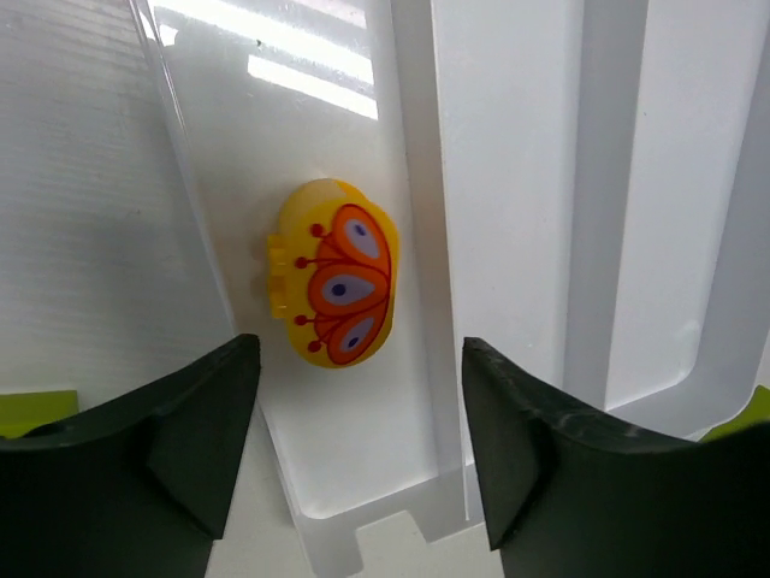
sideways alignment to the lime green lego at x=25, y=412: 12.0 centimetres left.
the lime green lego at x=25, y=412 distance to camera: 16.7 centimetres.
